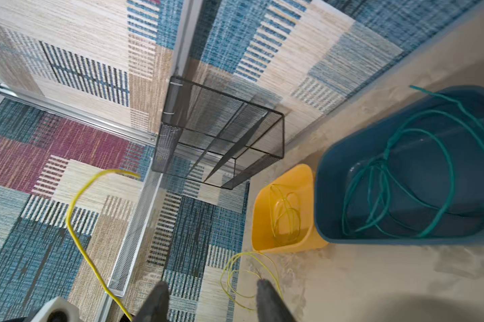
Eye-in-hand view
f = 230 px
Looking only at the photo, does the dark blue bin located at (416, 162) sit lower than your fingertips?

No.

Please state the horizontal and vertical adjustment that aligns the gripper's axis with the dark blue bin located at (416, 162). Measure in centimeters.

It's 29.6 cm to the right and 5.5 cm down.

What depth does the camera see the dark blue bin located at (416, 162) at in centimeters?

32.5 cm or so.

